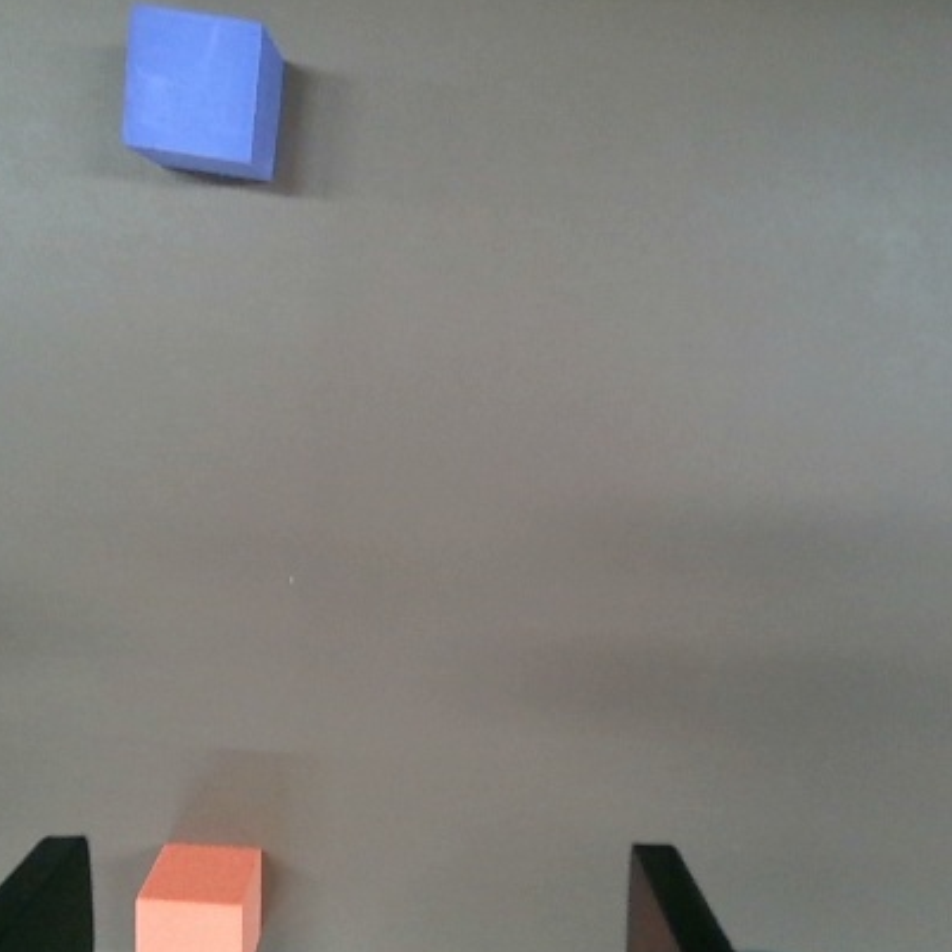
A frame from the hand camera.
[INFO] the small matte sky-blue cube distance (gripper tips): 14.5 in
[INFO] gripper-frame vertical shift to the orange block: 7.7 in down
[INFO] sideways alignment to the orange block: 4.6 in to the left
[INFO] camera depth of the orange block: 20.6 in
